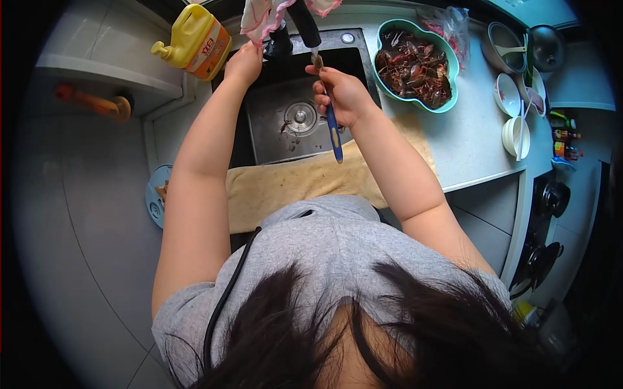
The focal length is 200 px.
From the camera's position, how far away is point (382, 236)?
0.212 metres

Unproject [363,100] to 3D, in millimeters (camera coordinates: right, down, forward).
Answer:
(63, -121, 261)

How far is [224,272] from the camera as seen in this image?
0.542 ft

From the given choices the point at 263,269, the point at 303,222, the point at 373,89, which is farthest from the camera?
the point at 373,89

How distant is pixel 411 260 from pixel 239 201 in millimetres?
469

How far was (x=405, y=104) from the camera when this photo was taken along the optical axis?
0.470 metres

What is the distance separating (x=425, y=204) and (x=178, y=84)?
655 millimetres

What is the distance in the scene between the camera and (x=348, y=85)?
0.840ft

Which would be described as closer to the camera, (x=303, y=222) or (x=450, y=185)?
(x=303, y=222)

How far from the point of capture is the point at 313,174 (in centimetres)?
51.0

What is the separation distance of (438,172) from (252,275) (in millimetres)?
559

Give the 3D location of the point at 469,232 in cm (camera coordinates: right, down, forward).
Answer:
(127.5, 39.4, 130.9)

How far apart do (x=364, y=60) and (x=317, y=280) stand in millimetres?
542

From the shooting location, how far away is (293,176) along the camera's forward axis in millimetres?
510

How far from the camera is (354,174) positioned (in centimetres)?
51.6

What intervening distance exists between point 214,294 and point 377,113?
0.952 feet

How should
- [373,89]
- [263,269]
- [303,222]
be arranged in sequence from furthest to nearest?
[373,89], [303,222], [263,269]

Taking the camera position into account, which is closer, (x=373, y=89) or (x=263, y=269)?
(x=263, y=269)

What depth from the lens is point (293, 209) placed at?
1.133 ft

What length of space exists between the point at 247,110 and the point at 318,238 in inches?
24.44

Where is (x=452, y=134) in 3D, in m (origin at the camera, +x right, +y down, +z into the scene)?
(0.406, -0.155, 0.495)

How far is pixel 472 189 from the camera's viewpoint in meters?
1.871
